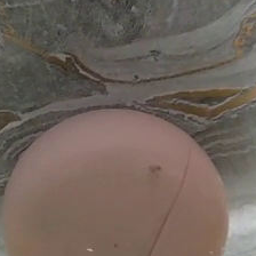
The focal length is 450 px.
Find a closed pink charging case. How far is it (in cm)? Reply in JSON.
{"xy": [114, 216], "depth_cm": 8.9}
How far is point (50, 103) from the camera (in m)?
0.104
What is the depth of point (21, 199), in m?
0.091
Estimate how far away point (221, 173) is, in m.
0.111
